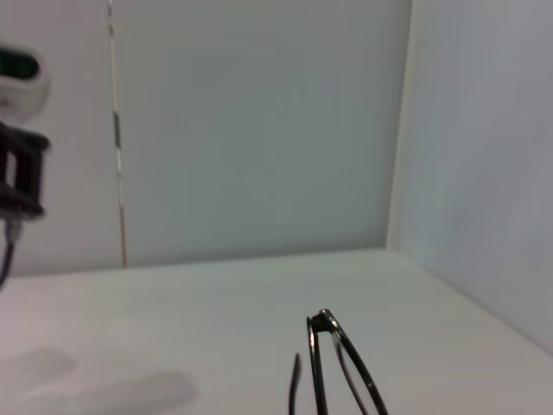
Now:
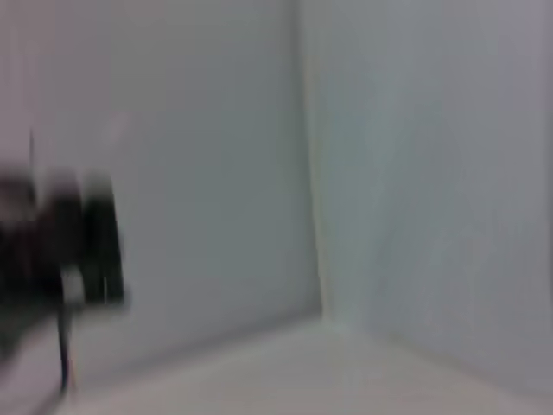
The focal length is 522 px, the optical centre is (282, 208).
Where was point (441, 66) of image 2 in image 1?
out of view
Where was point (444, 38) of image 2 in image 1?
out of view
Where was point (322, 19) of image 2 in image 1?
out of view
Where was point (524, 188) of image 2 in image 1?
out of view
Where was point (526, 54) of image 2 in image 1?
out of view
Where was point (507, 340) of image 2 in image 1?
out of view
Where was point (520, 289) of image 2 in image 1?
out of view
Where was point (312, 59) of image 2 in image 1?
out of view
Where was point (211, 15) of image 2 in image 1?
out of view
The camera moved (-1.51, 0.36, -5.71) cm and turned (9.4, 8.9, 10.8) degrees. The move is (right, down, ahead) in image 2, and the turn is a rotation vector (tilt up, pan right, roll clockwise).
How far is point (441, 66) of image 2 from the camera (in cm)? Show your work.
In image 1: out of view, so can't triangulate
Estimated depth ≈ 50.3 cm
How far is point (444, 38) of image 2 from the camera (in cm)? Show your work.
In image 1: out of view, so can't triangulate
Estimated depth ≈ 49.5 cm
